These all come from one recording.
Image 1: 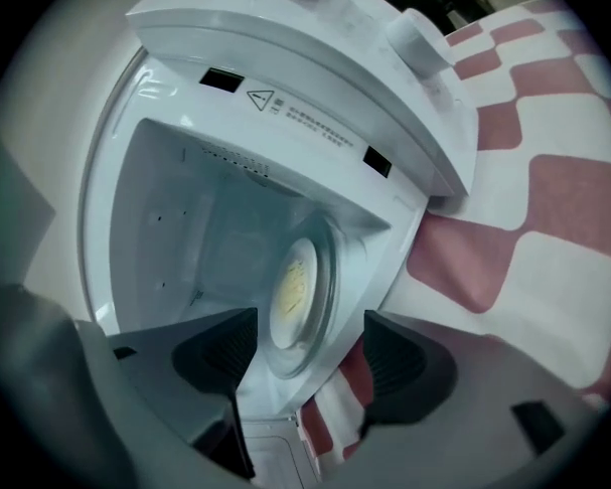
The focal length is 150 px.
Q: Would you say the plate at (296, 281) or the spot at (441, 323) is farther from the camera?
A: plate at (296, 281)
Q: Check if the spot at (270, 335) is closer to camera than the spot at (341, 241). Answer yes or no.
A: no
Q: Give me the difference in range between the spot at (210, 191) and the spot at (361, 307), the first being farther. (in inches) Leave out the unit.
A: 4.7
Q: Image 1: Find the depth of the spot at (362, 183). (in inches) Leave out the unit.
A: 3.3
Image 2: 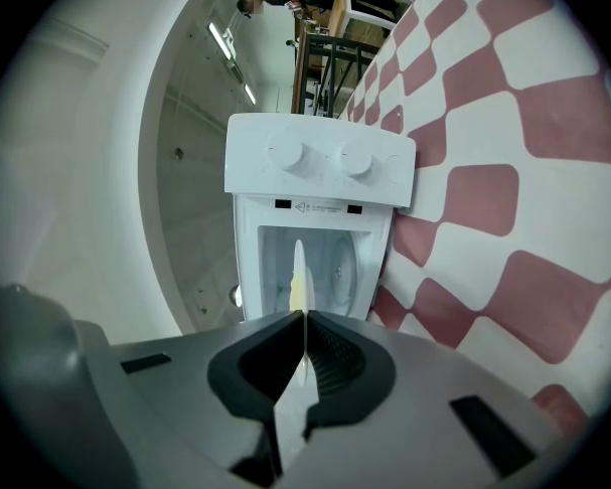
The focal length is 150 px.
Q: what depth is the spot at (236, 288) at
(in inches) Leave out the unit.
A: 120.6
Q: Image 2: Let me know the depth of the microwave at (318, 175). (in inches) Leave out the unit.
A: 6.4
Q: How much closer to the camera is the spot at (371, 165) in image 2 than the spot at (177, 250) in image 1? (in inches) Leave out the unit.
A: 1.8
